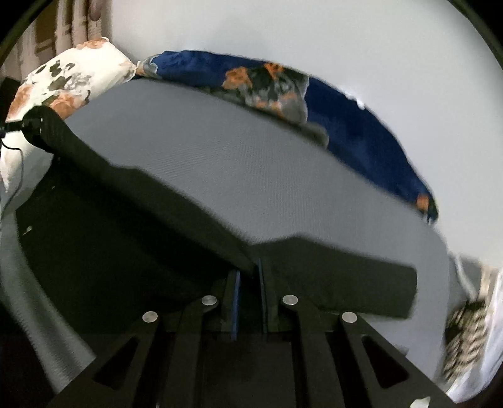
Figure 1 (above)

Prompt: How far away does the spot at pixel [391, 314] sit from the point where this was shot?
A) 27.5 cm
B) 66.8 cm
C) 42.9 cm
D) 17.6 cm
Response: D

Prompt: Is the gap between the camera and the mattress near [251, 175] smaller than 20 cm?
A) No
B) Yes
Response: A

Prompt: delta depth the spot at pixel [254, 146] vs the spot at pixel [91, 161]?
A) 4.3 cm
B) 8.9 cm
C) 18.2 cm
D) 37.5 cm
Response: C

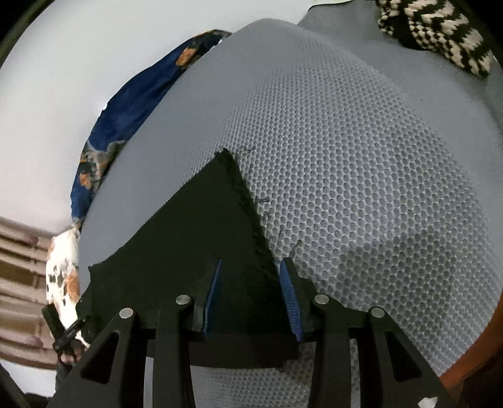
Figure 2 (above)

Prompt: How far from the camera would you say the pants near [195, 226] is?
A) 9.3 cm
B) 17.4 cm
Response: B

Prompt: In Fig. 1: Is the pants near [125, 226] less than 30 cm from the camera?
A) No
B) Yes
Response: B

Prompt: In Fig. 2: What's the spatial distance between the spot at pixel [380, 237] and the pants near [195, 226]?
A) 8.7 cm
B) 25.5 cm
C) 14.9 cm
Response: C

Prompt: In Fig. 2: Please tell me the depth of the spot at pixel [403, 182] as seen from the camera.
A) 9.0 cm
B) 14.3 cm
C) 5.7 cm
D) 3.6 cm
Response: A

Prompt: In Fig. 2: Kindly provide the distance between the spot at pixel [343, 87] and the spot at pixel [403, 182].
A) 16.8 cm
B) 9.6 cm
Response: B

